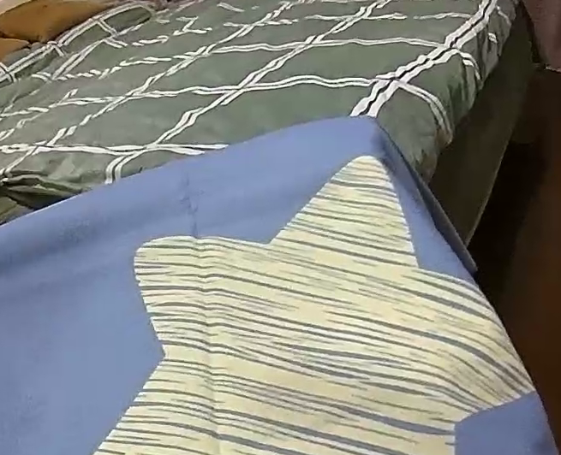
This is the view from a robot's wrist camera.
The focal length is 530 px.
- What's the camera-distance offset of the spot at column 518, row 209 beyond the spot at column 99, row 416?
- About 1364 mm
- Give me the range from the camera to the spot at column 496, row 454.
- About 156 mm
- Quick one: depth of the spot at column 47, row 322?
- About 257 mm
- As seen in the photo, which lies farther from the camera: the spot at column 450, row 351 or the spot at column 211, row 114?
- The spot at column 211, row 114
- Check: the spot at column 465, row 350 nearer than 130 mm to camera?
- No
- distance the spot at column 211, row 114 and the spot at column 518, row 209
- About 1082 mm
